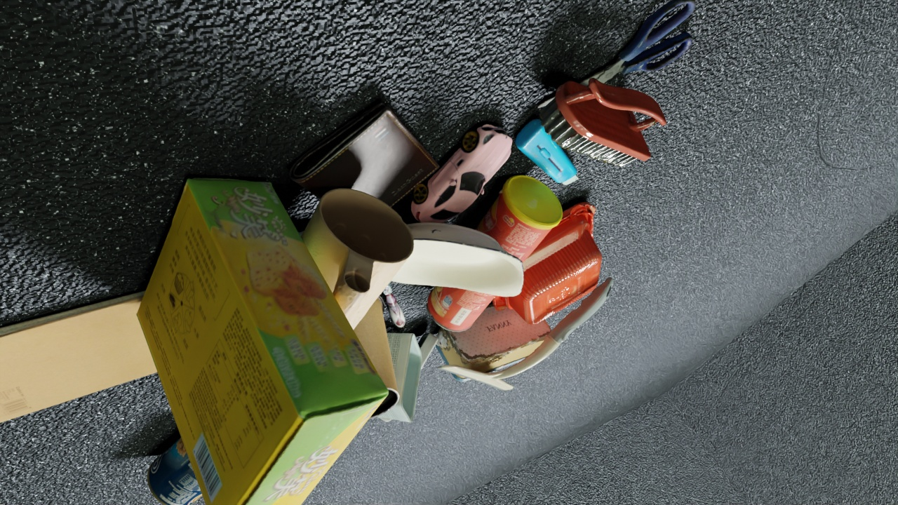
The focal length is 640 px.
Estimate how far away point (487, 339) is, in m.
0.944
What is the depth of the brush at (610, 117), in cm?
60.4
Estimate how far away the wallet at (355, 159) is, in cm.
54.9
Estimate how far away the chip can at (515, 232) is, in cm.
75.2
